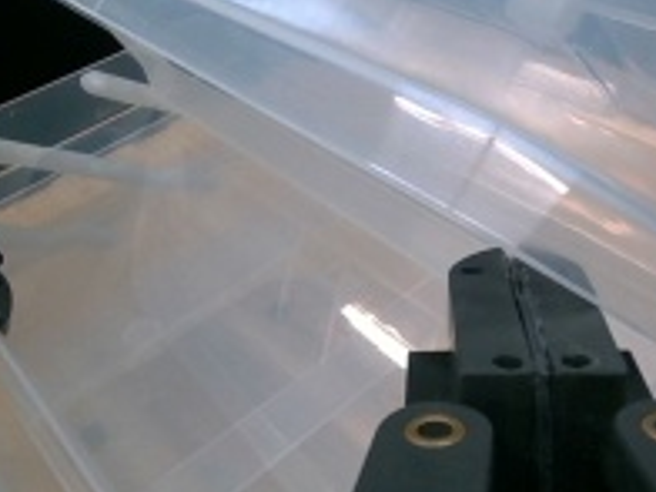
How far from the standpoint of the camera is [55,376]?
1.345ft

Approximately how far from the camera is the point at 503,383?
0.077 meters

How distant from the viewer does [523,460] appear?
7.7cm

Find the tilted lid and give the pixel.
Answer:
[547,58]

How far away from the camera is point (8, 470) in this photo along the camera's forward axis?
0.952ft

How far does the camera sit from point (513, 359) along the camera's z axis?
0.263ft
